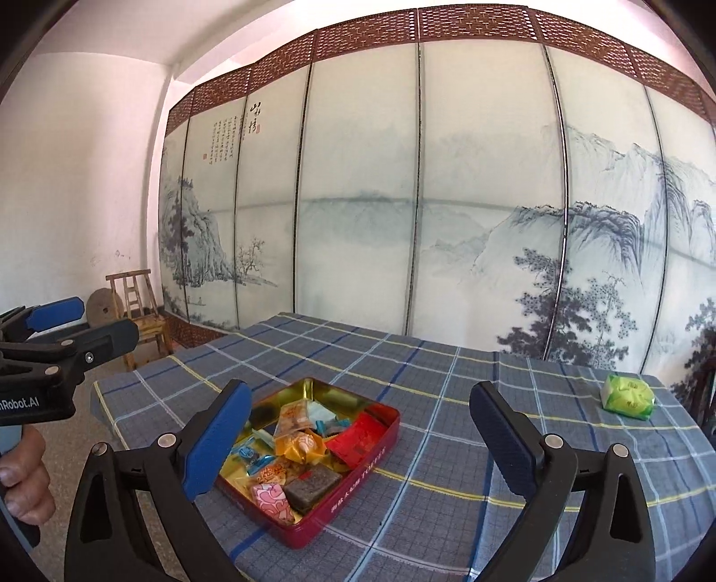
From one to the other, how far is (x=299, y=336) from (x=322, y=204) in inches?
21.09

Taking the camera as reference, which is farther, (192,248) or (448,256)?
(192,248)

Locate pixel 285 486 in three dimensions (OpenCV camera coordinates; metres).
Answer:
(-0.080, 0.199, 0.244)

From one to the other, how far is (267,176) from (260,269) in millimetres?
447

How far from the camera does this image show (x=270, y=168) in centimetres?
111.0

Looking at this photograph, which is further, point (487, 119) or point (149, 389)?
point (487, 119)

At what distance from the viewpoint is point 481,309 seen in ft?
2.715

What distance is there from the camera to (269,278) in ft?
4.039

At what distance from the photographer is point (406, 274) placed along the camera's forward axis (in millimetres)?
921

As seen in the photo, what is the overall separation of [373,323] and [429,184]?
1.750 feet

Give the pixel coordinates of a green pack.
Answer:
(627, 396)

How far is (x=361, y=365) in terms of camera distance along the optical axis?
60.7cm

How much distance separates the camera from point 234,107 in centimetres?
116.5

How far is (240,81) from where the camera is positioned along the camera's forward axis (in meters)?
1.112

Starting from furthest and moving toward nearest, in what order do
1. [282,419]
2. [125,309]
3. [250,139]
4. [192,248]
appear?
[125,309], [192,248], [250,139], [282,419]

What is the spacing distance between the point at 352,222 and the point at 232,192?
2.611 feet

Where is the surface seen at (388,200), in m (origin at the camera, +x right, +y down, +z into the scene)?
(0.099, -0.354, 0.895)

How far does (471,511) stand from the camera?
0.231 m
